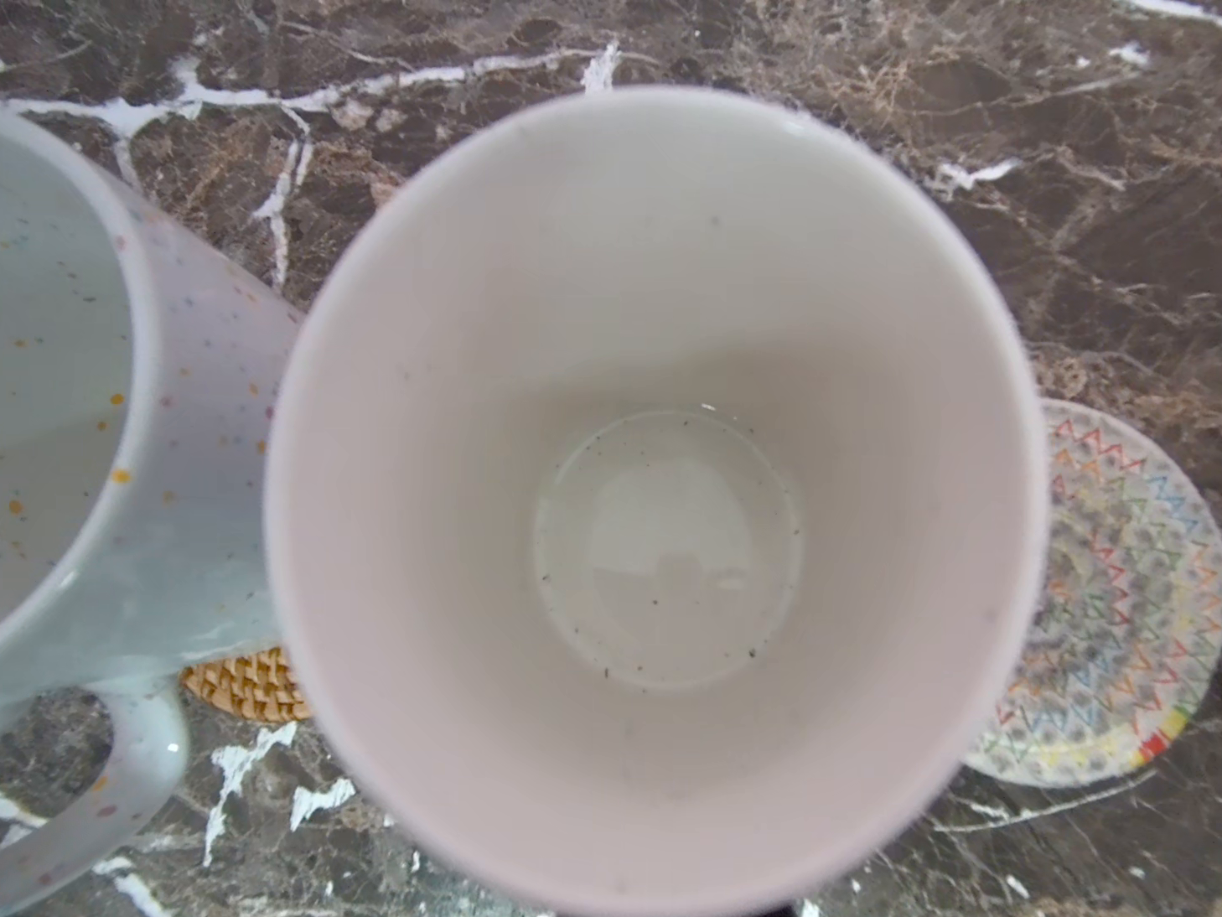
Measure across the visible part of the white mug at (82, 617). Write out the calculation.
Actual size ≈ 12.4 cm
Endpoints: (82, 158), (82, 870)
Apparent size = 870 - 158 = 712 px
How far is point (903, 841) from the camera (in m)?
0.16
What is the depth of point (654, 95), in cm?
6.7
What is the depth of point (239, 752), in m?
0.17
